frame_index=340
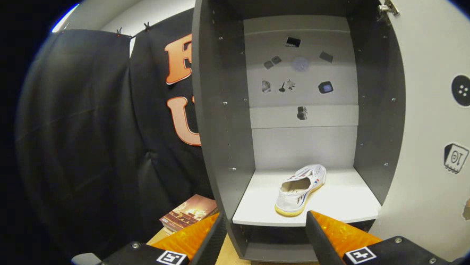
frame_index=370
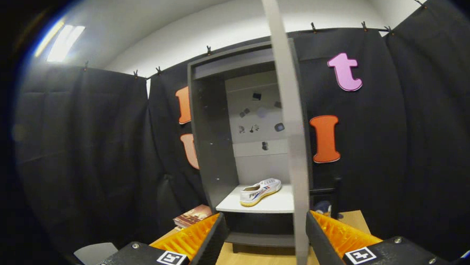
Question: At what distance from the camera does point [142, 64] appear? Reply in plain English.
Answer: The range from the camera to point [142, 64] is 140.1cm.

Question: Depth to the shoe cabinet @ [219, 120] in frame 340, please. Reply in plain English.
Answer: From where the picture was taken, the shoe cabinet @ [219, 120] in frame 340 is about 32.3cm away.

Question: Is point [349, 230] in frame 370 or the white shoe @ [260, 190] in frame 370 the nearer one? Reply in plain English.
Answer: Comparing point [349, 230] in frame 370 and the white shoe @ [260, 190] in frame 370, the smaller distance from the camera belongs to point [349, 230] in frame 370.

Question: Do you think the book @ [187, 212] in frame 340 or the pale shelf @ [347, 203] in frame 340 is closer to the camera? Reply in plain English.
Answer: Measured from the camera, the closer of the book @ [187, 212] in frame 340 and the pale shelf @ [347, 203] in frame 340 is the pale shelf.

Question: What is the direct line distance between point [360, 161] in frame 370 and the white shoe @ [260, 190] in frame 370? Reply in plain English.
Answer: In the real scene, point [360, 161] in frame 370 and the white shoe @ [260, 190] in frame 370 are separated by 54.5cm, point to point.

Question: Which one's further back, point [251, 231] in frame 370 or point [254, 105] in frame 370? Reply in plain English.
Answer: Between point [251, 231] in frame 370 and point [254, 105] in frame 370, the object deeper in the scene is point [254, 105] in frame 370.

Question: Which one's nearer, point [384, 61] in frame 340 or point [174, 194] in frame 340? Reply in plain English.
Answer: Comparing point [384, 61] in frame 340 with point [174, 194] in frame 340, the nearer to the camera is point [384, 61] in frame 340.

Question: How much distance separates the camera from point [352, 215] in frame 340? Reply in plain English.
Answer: The photo places point [352, 215] in frame 340 at a depth of 24.9cm.

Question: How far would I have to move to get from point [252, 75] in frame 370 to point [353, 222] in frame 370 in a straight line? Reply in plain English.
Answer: The straight-line distance between point [252, 75] in frame 370 and point [353, 222] in frame 370 is 91.8cm.

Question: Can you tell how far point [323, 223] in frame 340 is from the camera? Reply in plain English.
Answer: Seen from the camera, point [323, 223] in frame 340 lies at a depth of 10.3cm.

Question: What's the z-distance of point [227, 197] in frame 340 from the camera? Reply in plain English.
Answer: The camera sees point [227, 197] in frame 340 at a depth of 32.4cm.

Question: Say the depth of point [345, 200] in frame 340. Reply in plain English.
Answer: From where the picture was taken, point [345, 200] in frame 340 is about 30.1cm away.

